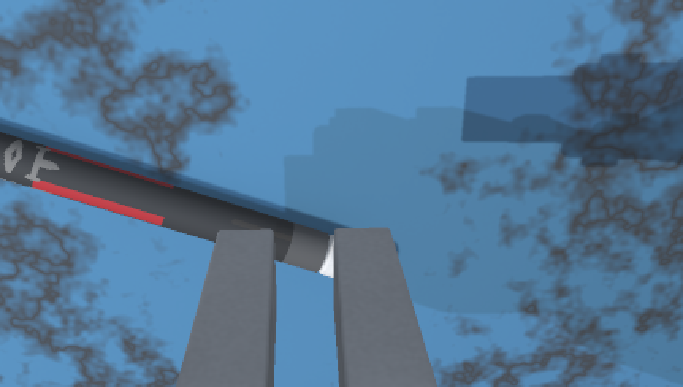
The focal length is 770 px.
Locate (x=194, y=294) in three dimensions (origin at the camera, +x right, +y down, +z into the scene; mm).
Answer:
(-30, 21, 156)

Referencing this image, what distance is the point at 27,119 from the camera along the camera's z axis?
0.440 feet

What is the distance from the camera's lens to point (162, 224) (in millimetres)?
138

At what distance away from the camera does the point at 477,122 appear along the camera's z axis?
0.140 metres

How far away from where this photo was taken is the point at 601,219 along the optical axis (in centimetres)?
15.2

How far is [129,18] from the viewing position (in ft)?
0.413

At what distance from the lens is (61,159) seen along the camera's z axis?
133 mm

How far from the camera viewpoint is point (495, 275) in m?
0.158

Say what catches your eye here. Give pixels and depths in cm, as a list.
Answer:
- pen (72, 176): 13.2 cm

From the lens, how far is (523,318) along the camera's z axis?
0.164m
